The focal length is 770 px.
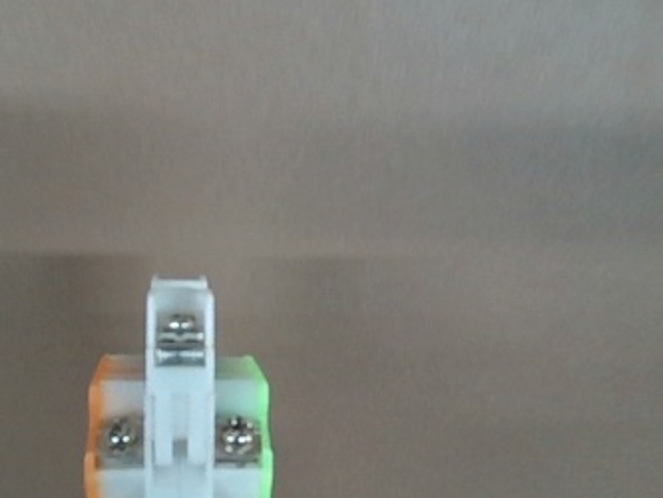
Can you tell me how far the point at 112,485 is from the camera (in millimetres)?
117

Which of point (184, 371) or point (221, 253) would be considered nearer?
point (184, 371)

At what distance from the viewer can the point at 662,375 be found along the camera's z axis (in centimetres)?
22.1

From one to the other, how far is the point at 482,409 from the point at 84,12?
14.3 cm

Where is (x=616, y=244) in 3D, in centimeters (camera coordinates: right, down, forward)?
(7.2, -0.1, 20.9)

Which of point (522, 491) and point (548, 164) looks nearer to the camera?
point (548, 164)

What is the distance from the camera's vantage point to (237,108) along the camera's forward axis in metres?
0.18

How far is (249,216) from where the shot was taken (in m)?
0.19

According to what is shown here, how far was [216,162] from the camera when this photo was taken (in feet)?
0.60

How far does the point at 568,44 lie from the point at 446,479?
117 mm

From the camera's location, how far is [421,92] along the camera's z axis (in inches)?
7.46

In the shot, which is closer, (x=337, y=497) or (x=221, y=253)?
(x=221, y=253)

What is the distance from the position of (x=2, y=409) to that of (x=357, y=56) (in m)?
0.12

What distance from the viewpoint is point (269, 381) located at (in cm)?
19.9

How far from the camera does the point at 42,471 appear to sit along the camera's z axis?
0.633ft

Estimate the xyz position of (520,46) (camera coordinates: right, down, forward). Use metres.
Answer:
(0.044, -0.048, 0.192)

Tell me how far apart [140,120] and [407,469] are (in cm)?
11.7

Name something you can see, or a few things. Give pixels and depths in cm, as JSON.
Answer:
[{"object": "button", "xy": [178, 489], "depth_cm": 11.6}]
